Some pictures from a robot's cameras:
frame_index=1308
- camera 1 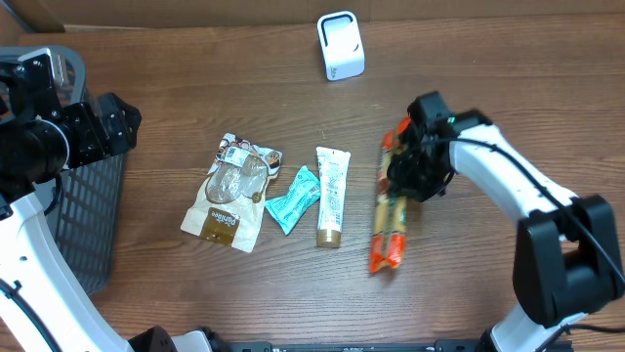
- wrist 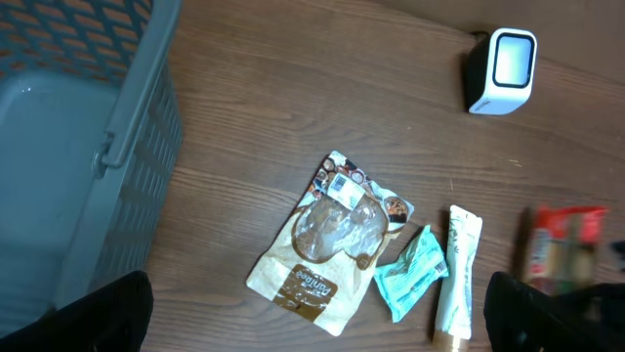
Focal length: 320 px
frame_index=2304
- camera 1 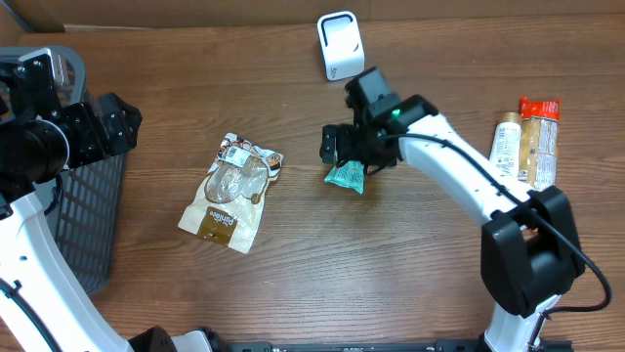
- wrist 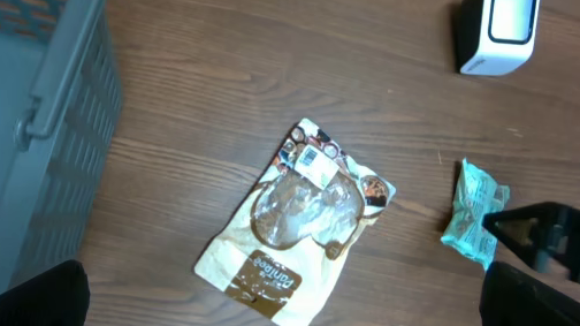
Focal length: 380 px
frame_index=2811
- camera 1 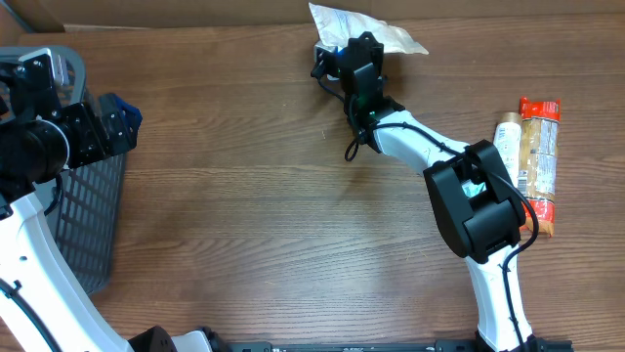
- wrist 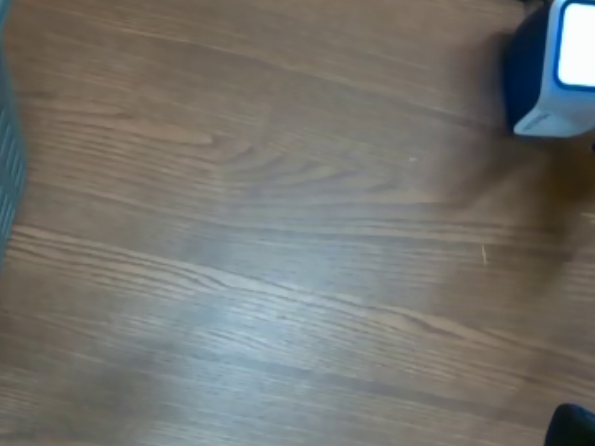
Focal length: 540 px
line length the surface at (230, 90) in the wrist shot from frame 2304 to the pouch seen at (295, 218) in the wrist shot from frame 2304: 7.4 inches
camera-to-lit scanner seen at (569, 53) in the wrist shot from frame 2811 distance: 21.4 inches
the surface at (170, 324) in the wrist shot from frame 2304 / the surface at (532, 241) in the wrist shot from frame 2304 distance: 15.7 inches
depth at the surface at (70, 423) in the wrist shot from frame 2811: 16.5 inches
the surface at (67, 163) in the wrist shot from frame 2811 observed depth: 18.3 inches
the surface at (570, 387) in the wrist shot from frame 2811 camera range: 21.6 inches
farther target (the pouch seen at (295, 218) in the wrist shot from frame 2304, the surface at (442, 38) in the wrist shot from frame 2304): the surface at (442, 38) in the wrist shot from frame 2304
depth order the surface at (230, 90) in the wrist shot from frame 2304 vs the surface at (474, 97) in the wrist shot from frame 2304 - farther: the surface at (474, 97) in the wrist shot from frame 2304
